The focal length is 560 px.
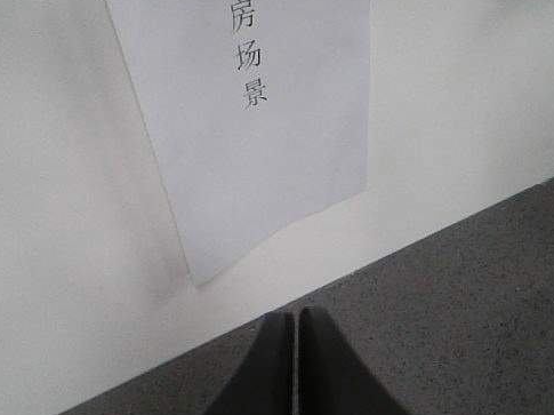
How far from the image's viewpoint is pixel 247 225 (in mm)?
525

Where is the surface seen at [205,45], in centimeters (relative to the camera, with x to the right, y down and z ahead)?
(-5.2, -11.7, 40.8)

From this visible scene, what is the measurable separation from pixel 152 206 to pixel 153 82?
0.121 m

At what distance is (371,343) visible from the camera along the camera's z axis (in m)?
0.577

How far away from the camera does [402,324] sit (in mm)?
589

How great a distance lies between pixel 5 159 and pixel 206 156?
0.473 ft

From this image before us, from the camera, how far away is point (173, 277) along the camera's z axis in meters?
0.537

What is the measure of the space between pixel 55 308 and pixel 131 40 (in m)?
0.256

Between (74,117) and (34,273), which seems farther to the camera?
(34,273)

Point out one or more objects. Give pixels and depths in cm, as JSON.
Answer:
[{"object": "paper sheet", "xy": [249, 103], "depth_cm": 45.4}]

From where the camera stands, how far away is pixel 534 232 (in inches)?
25.76

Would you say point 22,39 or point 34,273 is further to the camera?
point 34,273

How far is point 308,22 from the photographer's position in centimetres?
44.0

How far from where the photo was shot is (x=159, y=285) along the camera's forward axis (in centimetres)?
53.6

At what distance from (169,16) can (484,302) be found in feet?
1.405

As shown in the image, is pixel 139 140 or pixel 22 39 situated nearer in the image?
pixel 22 39

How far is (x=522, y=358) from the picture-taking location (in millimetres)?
541

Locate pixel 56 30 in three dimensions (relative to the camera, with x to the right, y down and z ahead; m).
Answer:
(-0.143, -0.116, 0.372)
